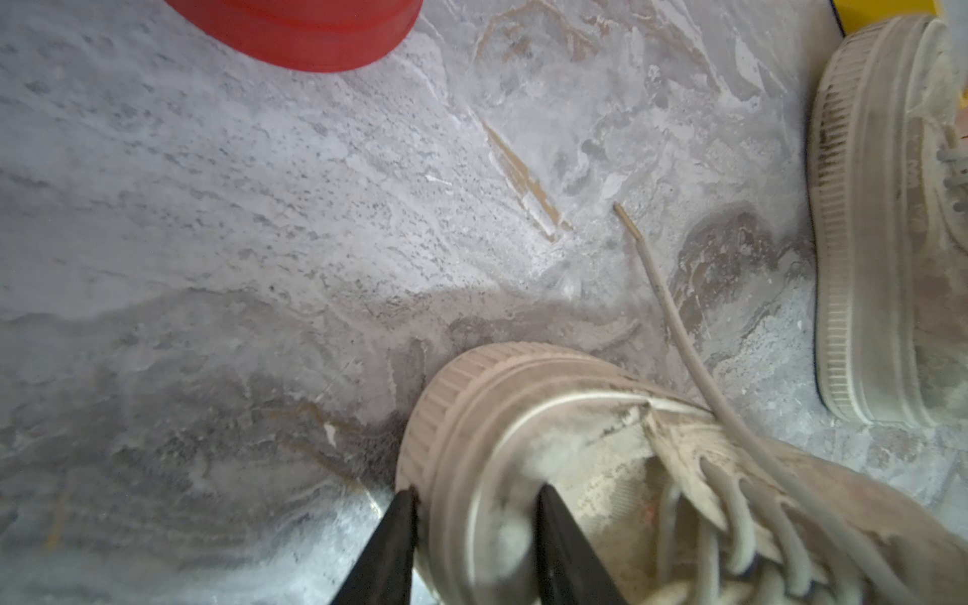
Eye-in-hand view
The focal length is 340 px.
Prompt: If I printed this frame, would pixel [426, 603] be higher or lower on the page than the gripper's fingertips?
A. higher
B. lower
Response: B

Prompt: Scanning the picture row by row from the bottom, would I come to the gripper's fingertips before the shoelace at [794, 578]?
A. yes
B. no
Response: B

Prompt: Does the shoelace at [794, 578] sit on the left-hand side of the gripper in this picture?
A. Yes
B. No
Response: B

